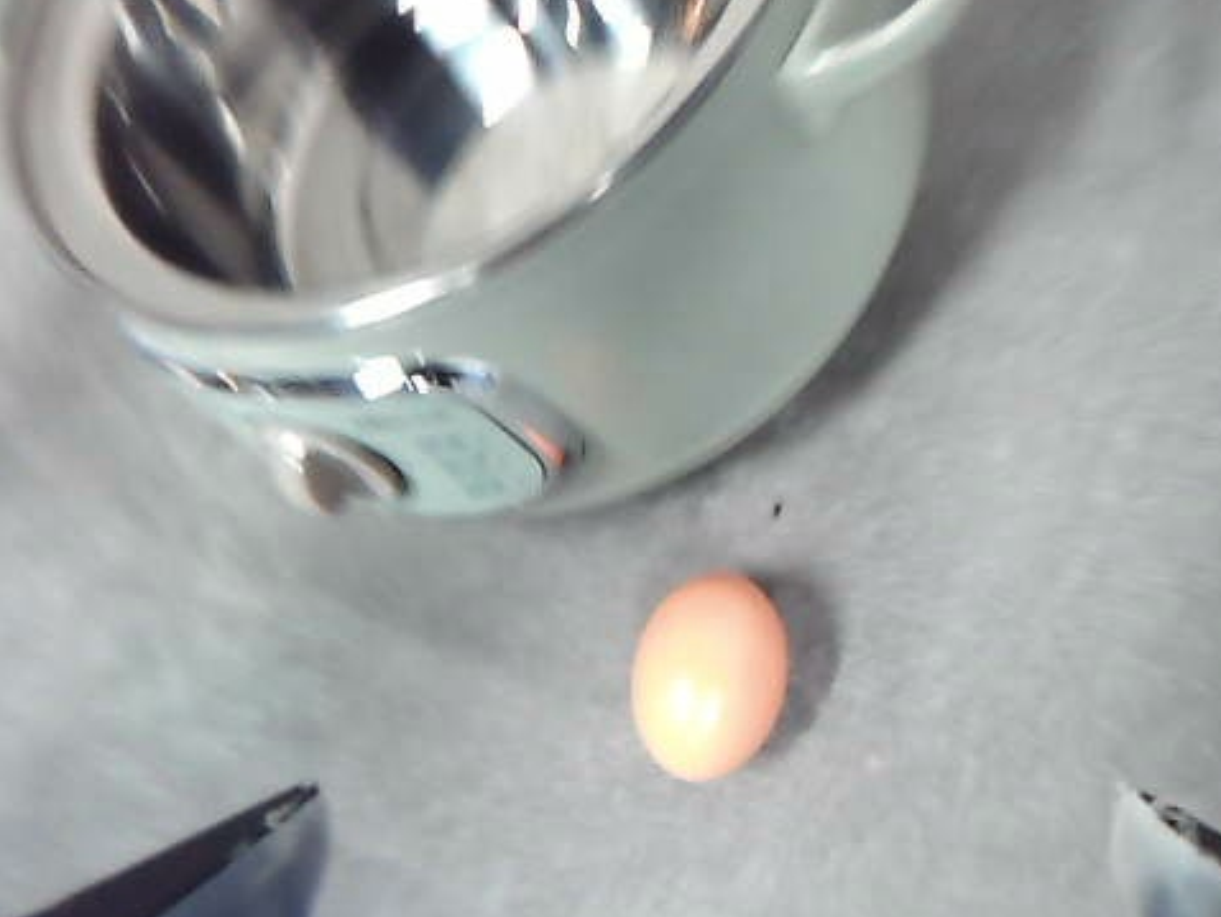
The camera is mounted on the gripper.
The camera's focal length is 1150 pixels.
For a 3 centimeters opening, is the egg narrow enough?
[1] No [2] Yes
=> [1] No
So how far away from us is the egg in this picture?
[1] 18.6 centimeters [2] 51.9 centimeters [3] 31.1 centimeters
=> [3] 31.1 centimeters
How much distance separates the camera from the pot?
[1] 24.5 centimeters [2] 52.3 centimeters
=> [1] 24.5 centimeters
